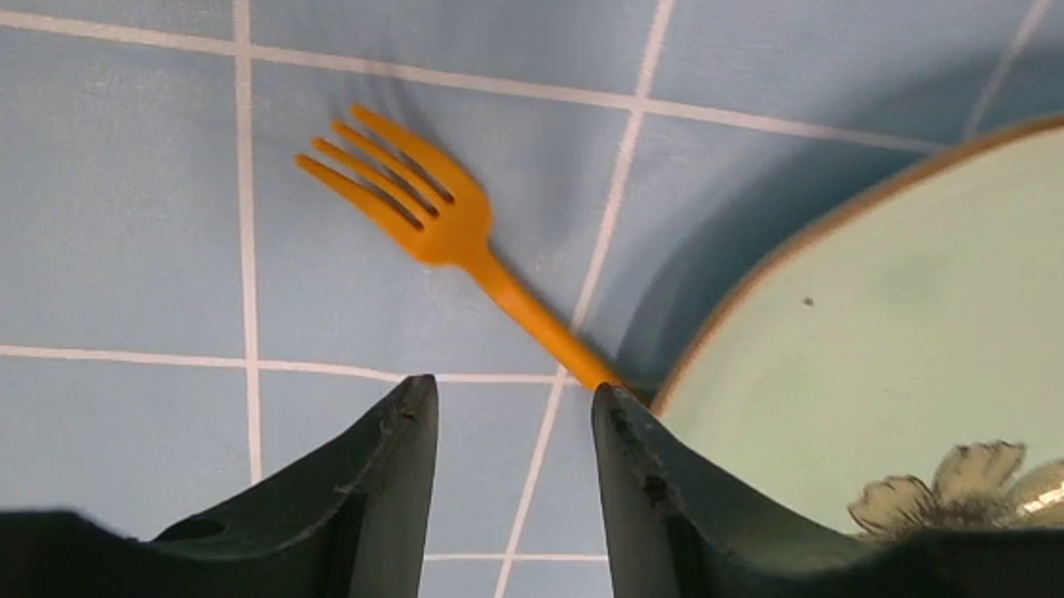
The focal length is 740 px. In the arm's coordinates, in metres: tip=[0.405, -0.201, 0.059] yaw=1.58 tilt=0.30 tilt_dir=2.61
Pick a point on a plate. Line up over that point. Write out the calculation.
Plate: at (916, 369)
Spot straight below the gripper: (492, 288)
Offset right in the image ≈ 0.123 m
Offset up in the image ≈ -0.035 m
Image right, in the arm's axes = (cos(yaw), sin(yaw)) = (cos(1.58), sin(1.58)) = (-0.009, 1.000)
Image up, in the arm's axes = (-sin(yaw), cos(yaw)) = (-1.000, -0.009)
Move = offset right × image right + offset up × image up = 0.123 × (-0.009, 1.000) + (-0.035) × (-1.000, -0.009) = (0.034, 0.123) m
Goal = tip + move = (0.405, -0.201) + (0.034, 0.123) = (0.439, -0.078) m
Length of the move = √(0.034² + 0.123²) = 0.128 m
Lined up before the move (within 0.02 m)? 0.128 ≥ 0.02, so no
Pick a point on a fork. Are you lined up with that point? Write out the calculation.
Fork: at (411, 188)
Spot straight below the gripper: (492, 288)
Offset right in the image ≈ -0.017 m
Offset up in the image ≈ 0.025 m
Image right, in the arm's axes = (cos(yaw), sin(yaw)) = (cos(1.58), sin(1.58)) = (-0.009, 1.000)
Image up, in the arm's axes = (-sin(yaw), cos(yaw)) = (-1.000, -0.009)
Move = offset right × image right + offset up × image up = -0.017 × (-0.009, 1.000) + 0.025 × (-1.000, -0.009) = (-0.025, -0.017) m
Goal = tip + move = (0.405, -0.201) + (-0.025, -0.017) = (0.380, -0.218) m
Length of the move = √((-0.025)² + (-0.017)²) = 0.030 m
Lined up (within 0.02 m)? 0.030 ≥ 0.02, so no
